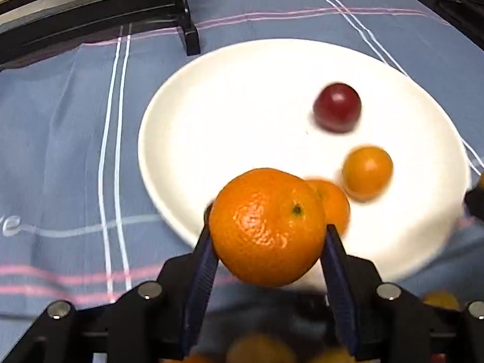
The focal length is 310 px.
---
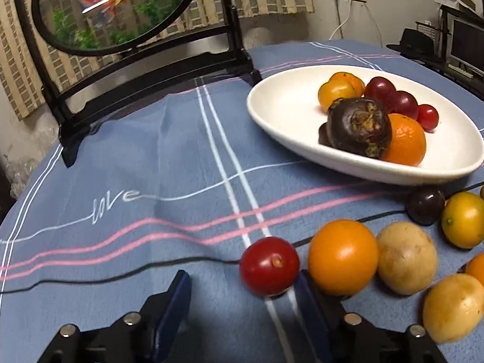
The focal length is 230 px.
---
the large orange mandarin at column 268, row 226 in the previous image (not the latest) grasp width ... 4 centimeters
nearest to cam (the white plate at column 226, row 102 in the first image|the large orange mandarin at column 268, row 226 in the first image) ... The large orange mandarin
